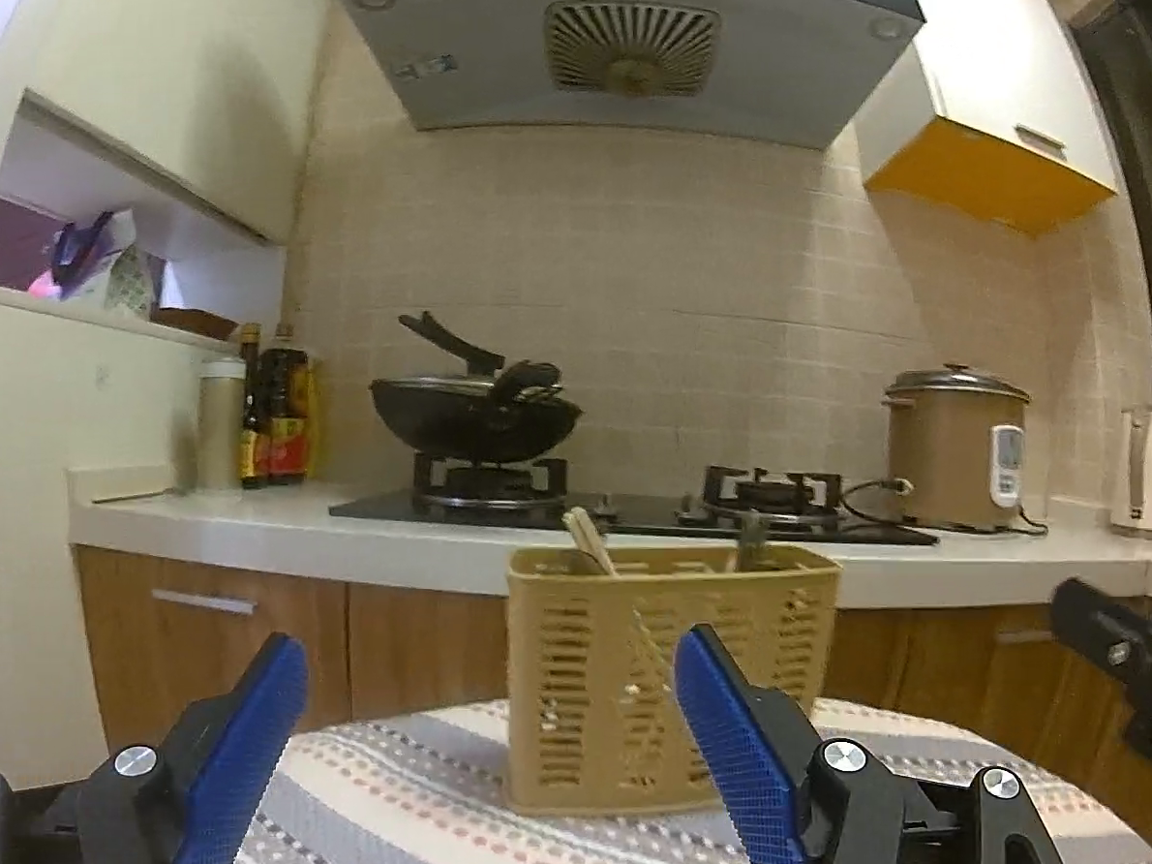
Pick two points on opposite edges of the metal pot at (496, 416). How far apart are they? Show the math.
True size ≈ 23.3 cm
Edges: (408, 376), (562, 440)
Size in pixels = √((562 - 408)² + (440 - 376)²) = 167 px
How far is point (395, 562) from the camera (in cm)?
56.3
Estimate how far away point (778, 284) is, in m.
1.046
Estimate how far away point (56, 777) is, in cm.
55.6
